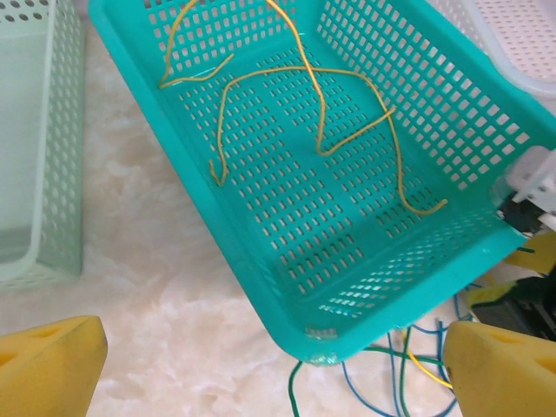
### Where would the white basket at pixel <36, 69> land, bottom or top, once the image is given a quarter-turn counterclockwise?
bottom

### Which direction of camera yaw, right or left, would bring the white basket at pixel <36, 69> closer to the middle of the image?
left

